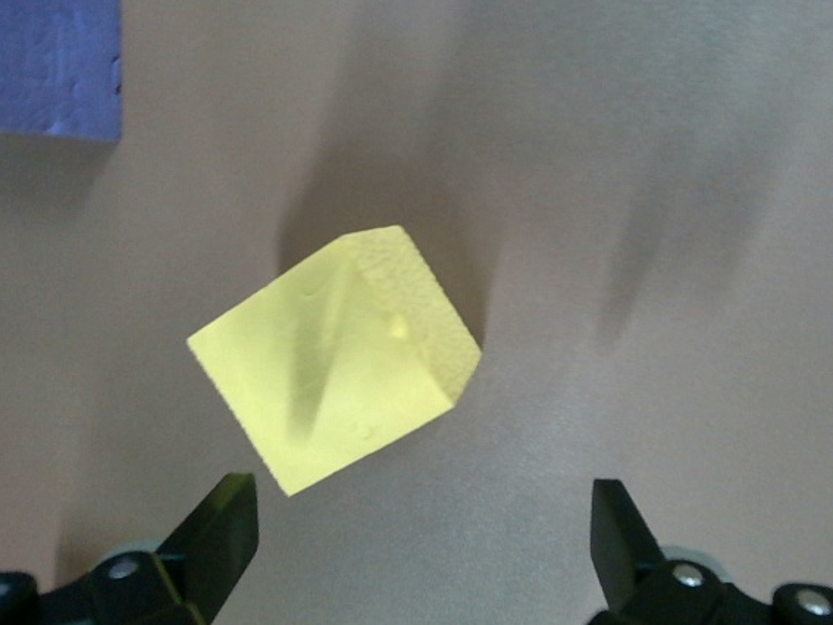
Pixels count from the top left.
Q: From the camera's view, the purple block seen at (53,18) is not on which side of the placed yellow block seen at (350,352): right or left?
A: right
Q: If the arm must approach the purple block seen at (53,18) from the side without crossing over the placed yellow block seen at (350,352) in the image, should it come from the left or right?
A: left
